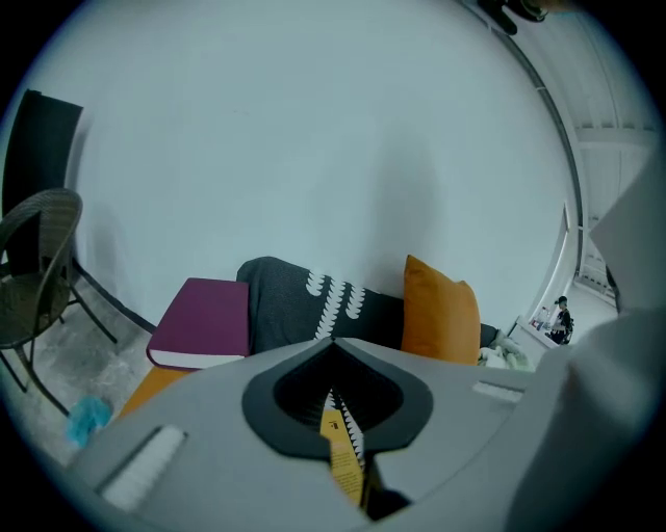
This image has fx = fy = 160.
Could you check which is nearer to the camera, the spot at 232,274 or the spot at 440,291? spot at 440,291
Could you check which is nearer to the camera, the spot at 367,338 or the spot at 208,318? spot at 208,318
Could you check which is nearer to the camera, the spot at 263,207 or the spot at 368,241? spot at 263,207
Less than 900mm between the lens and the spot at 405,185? Yep
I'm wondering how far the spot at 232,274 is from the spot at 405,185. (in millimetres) 587
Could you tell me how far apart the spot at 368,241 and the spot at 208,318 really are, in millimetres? 430
